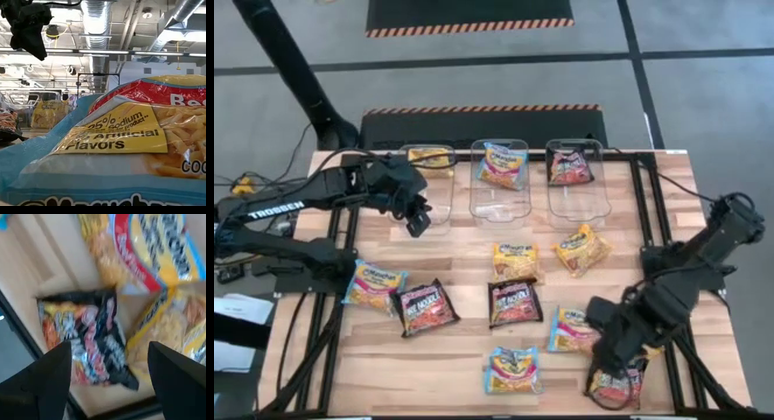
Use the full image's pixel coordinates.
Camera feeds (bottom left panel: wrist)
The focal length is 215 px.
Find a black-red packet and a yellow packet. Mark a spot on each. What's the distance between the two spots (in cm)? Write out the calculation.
Black-red packet: at (87, 341), depth ≈ 25.4 cm
Yellow packet: at (195, 334), depth ≈ 24.4 cm
Difference in the image plane ≈ 12.4 cm
Depth difference = 25.4 - 24.4 = 1.0 cm
Total distance = √(difference in the image plane² + depth difference²) = √(12.4² + 1.0²) = 12.4 cm
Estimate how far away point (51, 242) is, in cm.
26.8
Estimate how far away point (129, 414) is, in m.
0.329
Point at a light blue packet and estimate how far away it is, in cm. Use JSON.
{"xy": [151, 236], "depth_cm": 20.7}
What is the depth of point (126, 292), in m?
0.241
